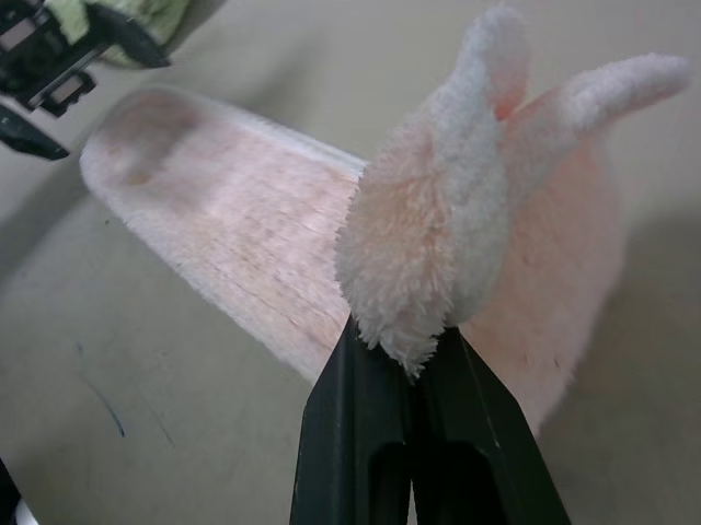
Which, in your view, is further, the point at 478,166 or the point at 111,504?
the point at 111,504

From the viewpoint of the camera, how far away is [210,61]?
354 mm

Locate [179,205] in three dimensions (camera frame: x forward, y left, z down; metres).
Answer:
(0.264, 0.102, -0.036)

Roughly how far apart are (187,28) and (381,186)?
41.7 cm

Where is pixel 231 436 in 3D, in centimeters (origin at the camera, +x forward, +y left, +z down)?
(19.3, 5.1, 7.7)

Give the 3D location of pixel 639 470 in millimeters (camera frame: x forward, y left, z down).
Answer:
(137, -93, 66)

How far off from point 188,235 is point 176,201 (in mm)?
30

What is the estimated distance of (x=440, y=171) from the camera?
67mm

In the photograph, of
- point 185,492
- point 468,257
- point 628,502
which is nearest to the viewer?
point 468,257

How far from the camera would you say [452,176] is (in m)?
0.066

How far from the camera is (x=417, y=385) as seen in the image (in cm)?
6.6

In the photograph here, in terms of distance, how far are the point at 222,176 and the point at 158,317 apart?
0.091m

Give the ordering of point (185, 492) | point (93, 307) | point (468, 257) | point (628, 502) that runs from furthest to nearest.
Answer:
point (93, 307) → point (185, 492) → point (628, 502) → point (468, 257)

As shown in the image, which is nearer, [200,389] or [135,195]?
[200,389]

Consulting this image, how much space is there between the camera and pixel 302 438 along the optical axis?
6.2 centimetres

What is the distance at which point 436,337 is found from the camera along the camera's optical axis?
6.7 cm

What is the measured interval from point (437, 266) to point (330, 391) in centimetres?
2.4

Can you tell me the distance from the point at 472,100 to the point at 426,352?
41mm

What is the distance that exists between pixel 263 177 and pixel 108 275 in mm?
115

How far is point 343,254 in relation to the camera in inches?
2.96

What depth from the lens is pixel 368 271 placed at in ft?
0.224

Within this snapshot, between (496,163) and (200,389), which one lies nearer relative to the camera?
(496,163)

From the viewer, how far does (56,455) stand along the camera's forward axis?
0.216m
